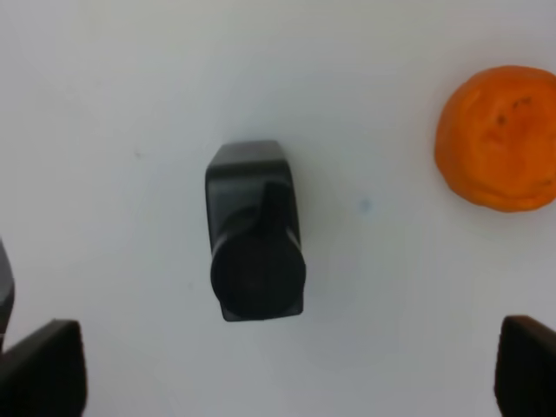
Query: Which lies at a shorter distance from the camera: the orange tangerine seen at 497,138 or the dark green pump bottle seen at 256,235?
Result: the dark green pump bottle
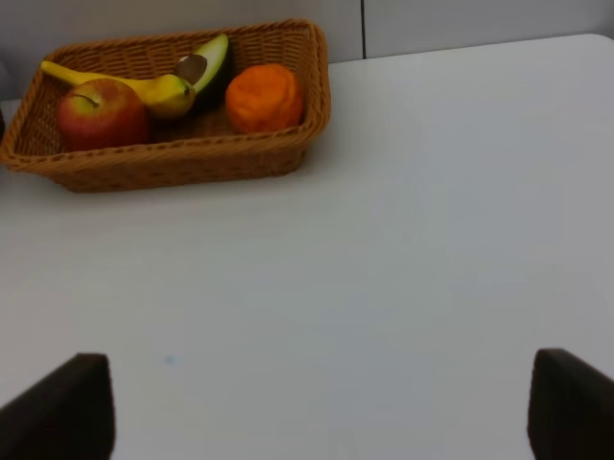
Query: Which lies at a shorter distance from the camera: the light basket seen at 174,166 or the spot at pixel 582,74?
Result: the light basket seen at 174,166
